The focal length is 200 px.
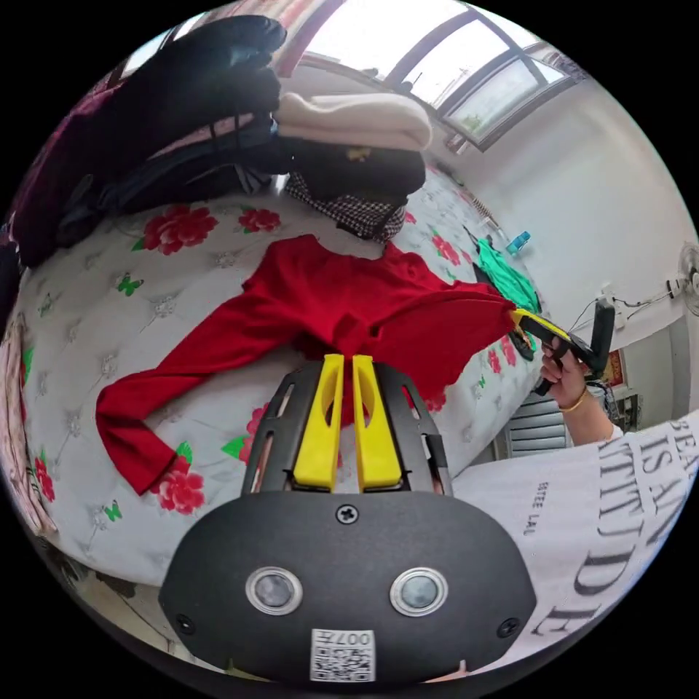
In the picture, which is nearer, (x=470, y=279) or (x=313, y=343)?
(x=313, y=343)

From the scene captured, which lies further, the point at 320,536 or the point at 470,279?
the point at 470,279

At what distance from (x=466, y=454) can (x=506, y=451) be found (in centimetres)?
192.2

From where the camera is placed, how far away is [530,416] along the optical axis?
1.376m

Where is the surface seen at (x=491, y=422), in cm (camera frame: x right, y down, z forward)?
(39.5, 19.2, 48.4)

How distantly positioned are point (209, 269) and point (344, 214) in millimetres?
334

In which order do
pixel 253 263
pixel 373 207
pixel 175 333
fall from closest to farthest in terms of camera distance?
pixel 175 333 → pixel 253 263 → pixel 373 207

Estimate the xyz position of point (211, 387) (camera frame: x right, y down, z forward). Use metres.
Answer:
(-0.194, 0.045, 0.242)

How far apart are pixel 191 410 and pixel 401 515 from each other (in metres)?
0.291

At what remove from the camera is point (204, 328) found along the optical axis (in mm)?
236

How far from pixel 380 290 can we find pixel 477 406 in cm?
38.5

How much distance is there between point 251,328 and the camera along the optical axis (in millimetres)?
265

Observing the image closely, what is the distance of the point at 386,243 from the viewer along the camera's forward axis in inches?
19.15

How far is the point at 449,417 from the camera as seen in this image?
16.16 inches

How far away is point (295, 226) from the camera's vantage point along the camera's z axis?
0.386 meters

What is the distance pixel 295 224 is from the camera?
0.390 m

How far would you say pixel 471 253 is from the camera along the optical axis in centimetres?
80.8

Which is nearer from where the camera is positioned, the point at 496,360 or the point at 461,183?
the point at 496,360

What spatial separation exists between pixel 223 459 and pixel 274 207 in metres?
0.505

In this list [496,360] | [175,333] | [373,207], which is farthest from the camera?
[496,360]

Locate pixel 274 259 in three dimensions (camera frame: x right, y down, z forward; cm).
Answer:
(-13.1, -16.2, 31.3)

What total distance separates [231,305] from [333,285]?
0.184m

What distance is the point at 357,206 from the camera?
409 millimetres
